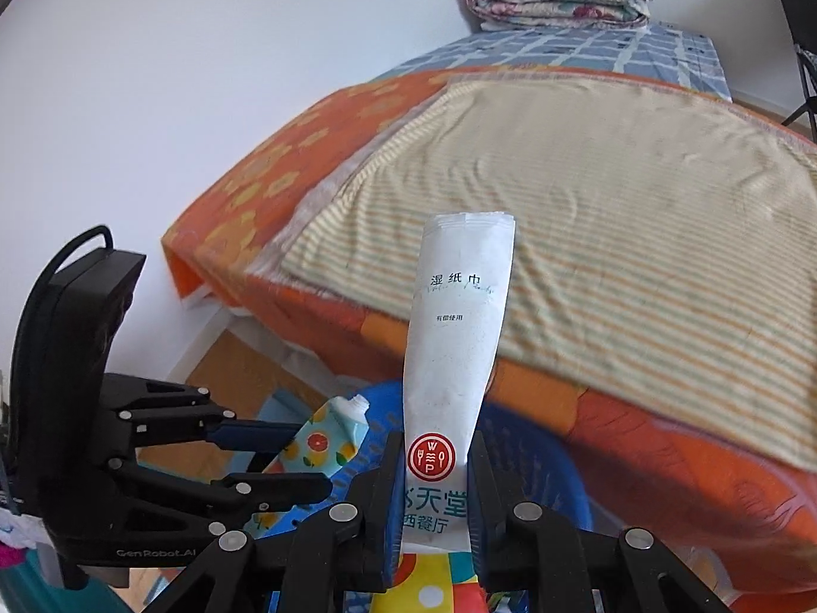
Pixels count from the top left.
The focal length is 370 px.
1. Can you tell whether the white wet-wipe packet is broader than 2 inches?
nope
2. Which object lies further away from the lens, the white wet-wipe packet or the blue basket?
blue basket
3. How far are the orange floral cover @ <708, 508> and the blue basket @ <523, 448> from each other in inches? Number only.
5.8
